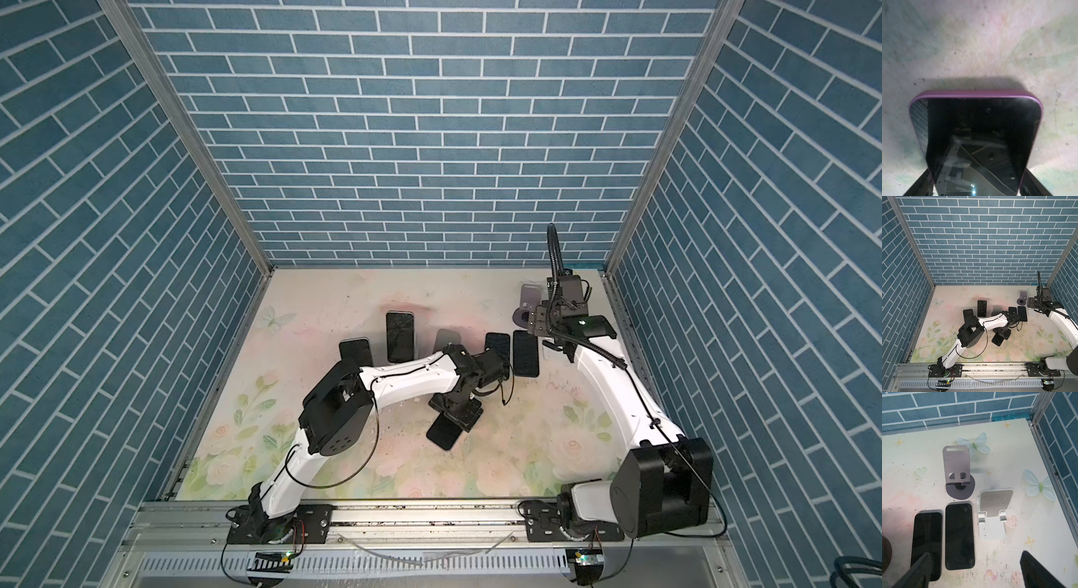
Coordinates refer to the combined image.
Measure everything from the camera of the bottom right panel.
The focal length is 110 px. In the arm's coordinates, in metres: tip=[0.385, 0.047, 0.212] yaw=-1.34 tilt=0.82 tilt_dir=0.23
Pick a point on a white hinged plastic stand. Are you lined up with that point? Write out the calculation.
White hinged plastic stand: pixel (994, 514)
Going straight down, the gripper lands at: (973, 544)
Error right in the image ≈ 0.051 m
Error up in the image ≈ 0.064 m
Image right, in the arm's axes = (cos(yaw), sin(yaw)) = (cos(-1.34), sin(-1.34)) = (0.229, -0.973)
Image up, in the arm's axes = (-sin(yaw), cos(yaw)) = (0.973, 0.229)
Move = error right * image right + error up * image up = 0.051 * (0.229, -0.973) + 0.064 * (0.973, 0.229) = (0.074, -0.035) m
New position = tip + move = (0.385, 0.047) + (0.074, -0.035) = (0.459, 0.012) m
Length of the move = sqrt(0.074^2 + (-0.035)^2) = 0.082 m
Lined up (within 0.02 m)? 0.082 >= 0.02, so no
